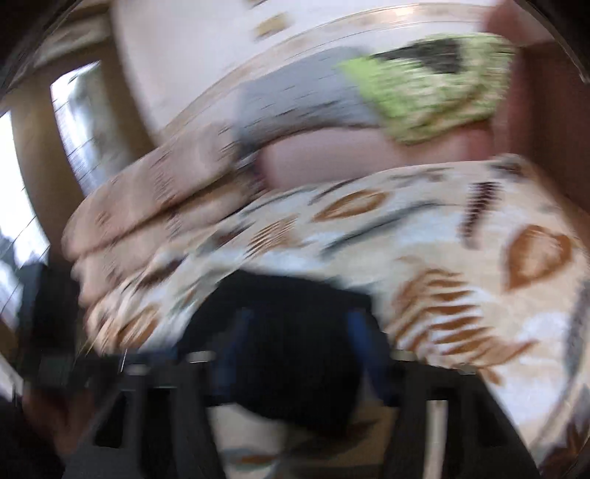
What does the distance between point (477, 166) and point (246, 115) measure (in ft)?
2.49

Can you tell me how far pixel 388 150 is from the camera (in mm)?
545

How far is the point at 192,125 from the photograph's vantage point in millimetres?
1098

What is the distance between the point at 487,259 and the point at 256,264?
1.162 feet

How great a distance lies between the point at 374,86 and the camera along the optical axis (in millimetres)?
452

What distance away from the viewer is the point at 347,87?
506mm

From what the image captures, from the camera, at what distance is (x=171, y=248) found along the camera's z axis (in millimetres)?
538

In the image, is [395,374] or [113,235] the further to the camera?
[113,235]

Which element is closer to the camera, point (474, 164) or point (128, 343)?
point (128, 343)

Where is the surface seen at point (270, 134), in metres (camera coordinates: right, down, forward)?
(-0.103, -0.408, 0.697)

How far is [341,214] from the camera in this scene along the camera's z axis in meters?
0.43

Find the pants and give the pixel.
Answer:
(291, 353)

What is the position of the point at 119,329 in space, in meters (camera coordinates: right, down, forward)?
(-0.383, 0.159, 0.347)

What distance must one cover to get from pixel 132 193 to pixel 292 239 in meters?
0.54

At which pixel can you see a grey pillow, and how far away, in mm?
(298, 99), 585 mm

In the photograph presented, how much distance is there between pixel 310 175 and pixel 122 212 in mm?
616

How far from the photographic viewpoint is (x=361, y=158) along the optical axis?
1.955ft

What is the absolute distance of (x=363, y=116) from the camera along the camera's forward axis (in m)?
0.53
